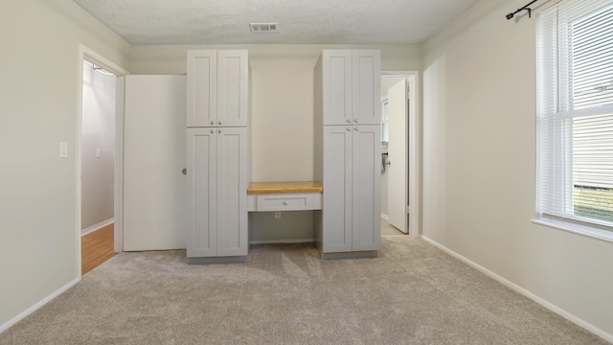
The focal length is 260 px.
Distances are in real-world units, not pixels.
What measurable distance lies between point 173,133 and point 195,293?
1777 mm

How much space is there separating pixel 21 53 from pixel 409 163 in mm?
3764

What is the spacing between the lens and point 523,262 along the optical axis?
6.59 ft

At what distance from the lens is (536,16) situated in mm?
1883

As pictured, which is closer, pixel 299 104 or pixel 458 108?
pixel 458 108

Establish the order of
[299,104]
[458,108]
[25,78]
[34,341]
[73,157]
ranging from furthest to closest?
[299,104]
[458,108]
[73,157]
[25,78]
[34,341]

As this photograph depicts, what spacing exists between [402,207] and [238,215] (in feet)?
7.40

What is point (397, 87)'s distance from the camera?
3766 mm

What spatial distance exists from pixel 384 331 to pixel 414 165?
2.28m

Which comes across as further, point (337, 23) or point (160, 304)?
point (337, 23)

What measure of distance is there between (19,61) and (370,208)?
2977mm

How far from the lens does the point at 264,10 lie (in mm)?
2486

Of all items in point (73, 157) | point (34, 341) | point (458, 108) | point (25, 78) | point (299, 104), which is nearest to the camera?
point (34, 341)

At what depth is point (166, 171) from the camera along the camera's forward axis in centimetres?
300

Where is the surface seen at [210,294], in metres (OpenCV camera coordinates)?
(-0.75, 0.95, 2.05)

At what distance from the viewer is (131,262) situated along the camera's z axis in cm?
272

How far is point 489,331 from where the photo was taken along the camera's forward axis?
5.24 feet

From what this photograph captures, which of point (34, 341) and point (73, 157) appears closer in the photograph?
point (34, 341)

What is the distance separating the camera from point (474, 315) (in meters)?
1.75

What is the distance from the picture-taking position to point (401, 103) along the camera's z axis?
363cm

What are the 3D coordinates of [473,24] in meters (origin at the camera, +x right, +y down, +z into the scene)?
(1.56, -1.38, 2.46)

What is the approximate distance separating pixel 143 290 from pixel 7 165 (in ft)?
4.07

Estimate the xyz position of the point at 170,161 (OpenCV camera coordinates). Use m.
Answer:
(-1.54, -0.13, 3.00)
